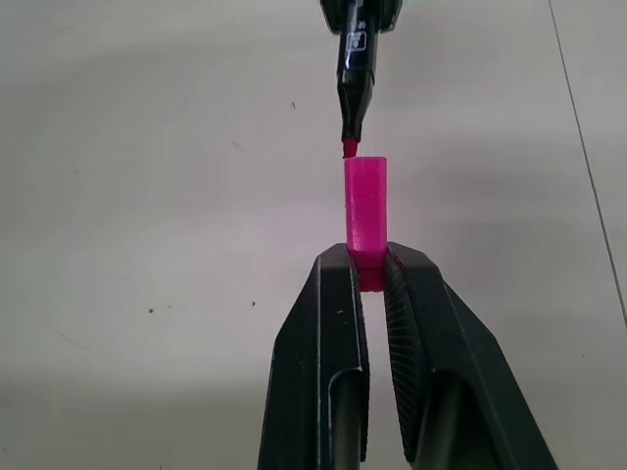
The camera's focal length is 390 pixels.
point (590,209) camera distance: 20 centimeters
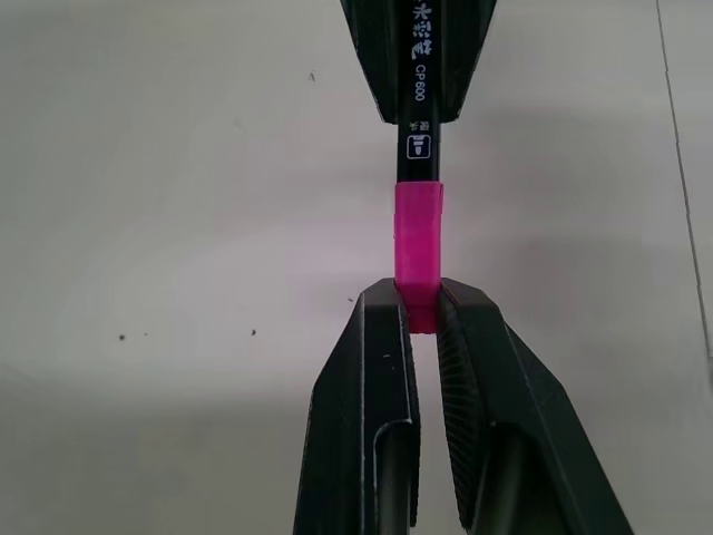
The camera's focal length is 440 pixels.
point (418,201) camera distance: 9 centimeters
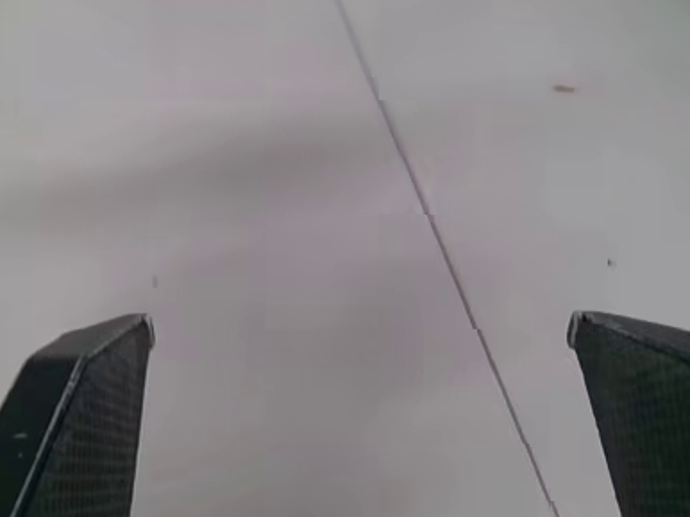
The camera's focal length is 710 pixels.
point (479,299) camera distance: 23 centimeters
